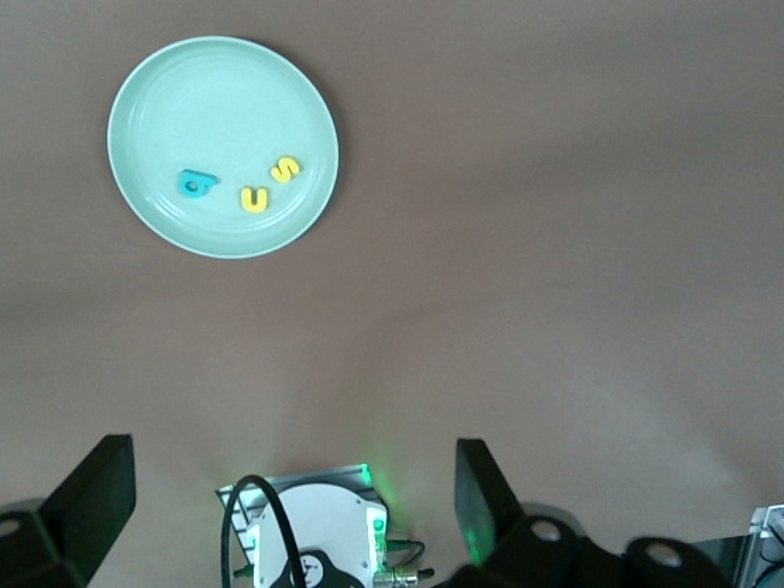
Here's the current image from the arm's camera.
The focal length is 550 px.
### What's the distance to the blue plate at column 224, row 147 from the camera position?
Roughly 19.5 in.

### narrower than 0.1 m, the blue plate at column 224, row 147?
no

